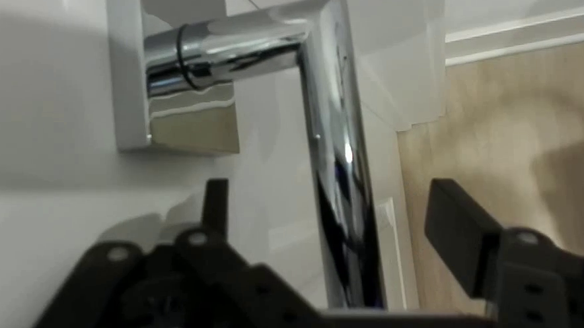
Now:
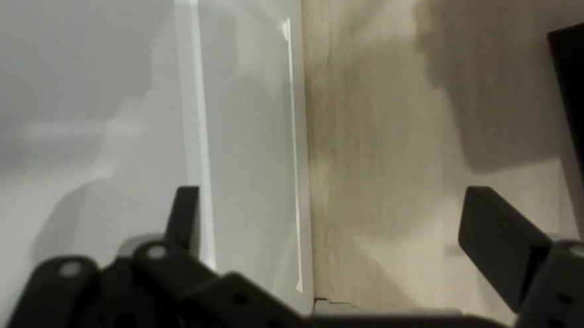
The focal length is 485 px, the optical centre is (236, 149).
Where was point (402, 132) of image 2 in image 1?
hidden
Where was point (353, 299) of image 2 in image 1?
out of view
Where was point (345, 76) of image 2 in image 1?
hidden
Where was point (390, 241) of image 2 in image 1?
out of view
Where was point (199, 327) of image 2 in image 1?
on the gripper
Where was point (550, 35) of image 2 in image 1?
out of view
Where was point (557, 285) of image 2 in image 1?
on the gripper
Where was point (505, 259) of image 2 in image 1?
on the gripper
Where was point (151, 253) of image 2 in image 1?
on the gripper
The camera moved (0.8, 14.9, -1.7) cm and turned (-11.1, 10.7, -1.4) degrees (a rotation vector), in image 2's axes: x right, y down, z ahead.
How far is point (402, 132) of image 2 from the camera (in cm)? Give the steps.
In image 1: hidden, so can't triangulate
Estimated depth ≈ 105.0 cm
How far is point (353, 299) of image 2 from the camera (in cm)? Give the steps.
In image 1: out of view, so can't triangulate
Estimated depth ≈ 111.5 cm
